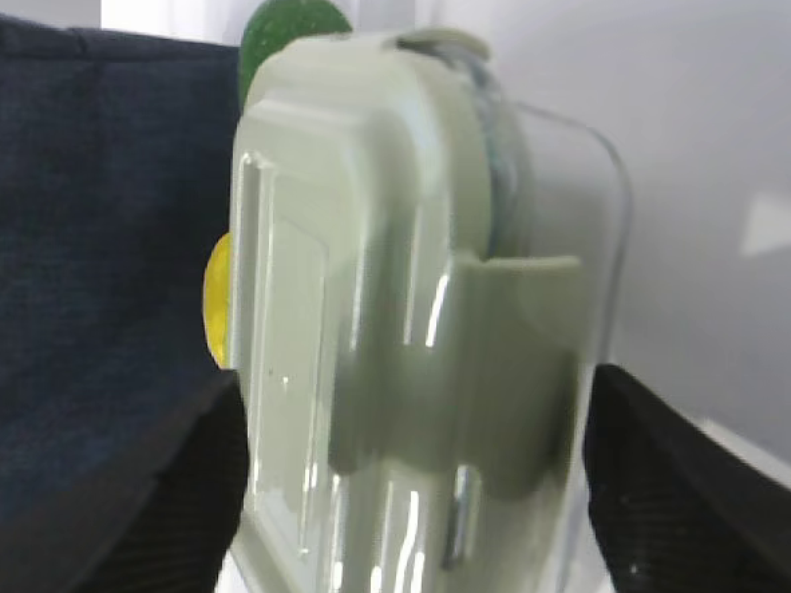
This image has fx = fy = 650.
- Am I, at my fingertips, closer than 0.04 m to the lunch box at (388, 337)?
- yes
